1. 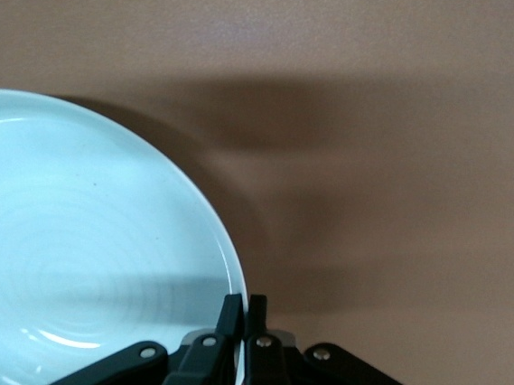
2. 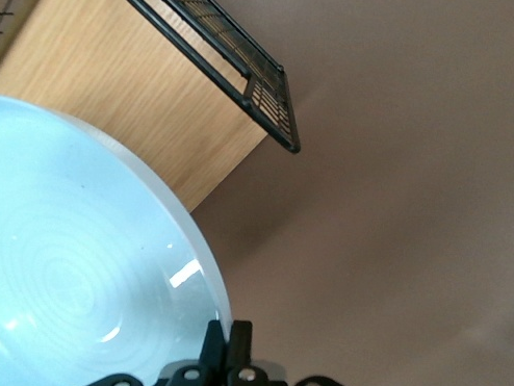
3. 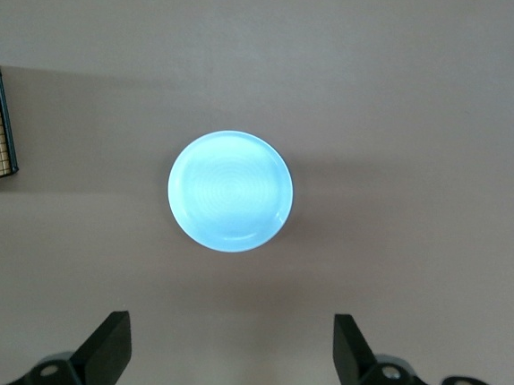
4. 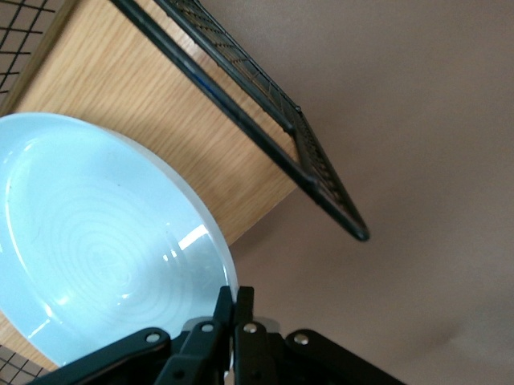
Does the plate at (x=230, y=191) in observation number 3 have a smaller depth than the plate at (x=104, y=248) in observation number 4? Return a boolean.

False

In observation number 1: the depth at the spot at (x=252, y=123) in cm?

Roughly 14.3 centimeters

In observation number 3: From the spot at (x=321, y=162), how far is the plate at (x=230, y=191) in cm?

Roughly 14.3 centimeters

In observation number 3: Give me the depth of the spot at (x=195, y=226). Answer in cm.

Roughly 54.1 centimeters

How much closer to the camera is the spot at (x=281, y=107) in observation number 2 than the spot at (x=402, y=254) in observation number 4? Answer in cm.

17.1 centimeters

